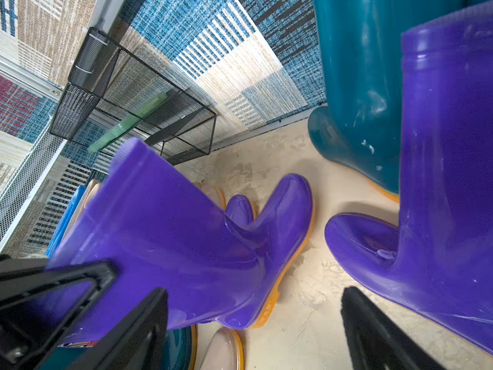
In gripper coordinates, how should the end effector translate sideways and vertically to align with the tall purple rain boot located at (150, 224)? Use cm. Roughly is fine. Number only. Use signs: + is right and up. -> -9, -2
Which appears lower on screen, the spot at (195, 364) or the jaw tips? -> the spot at (195, 364)
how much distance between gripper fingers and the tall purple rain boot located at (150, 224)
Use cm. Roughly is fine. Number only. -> 12
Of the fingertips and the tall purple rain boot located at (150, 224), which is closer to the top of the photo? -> the tall purple rain boot located at (150, 224)
